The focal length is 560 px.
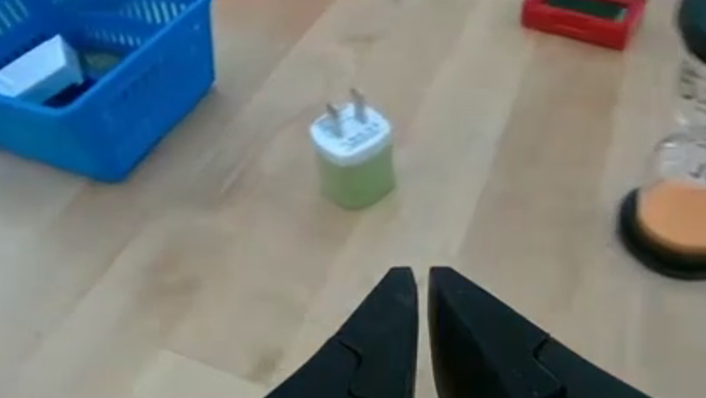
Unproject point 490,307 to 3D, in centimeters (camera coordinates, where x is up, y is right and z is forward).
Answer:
(-1.6, 2.1, 8.5)

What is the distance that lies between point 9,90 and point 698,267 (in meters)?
0.344

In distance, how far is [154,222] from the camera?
26.0 cm

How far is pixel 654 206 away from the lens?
0.209 metres

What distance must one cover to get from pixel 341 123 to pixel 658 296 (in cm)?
13.9

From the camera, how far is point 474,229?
9.28 inches

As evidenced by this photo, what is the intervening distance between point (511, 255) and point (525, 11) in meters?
0.171

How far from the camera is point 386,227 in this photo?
24.2cm

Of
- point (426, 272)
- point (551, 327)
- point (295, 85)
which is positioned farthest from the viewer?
point (295, 85)

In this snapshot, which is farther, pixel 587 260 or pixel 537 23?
pixel 537 23

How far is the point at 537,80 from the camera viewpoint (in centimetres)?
29.7

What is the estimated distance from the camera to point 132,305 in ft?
0.756

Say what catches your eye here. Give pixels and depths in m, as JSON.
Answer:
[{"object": "green-and-white charger", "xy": [353, 154], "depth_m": 0.228}]

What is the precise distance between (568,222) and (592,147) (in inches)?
1.93

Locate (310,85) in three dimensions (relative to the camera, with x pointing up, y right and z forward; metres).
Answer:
(0.064, -0.024, 0.318)

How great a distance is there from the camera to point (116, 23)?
33.6cm

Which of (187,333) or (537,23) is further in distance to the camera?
(537,23)

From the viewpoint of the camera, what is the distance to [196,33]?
0.959 feet
